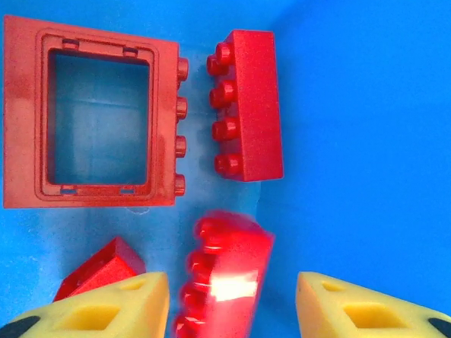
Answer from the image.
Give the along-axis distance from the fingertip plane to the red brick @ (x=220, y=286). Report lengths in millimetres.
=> 12 millimetres ahead.
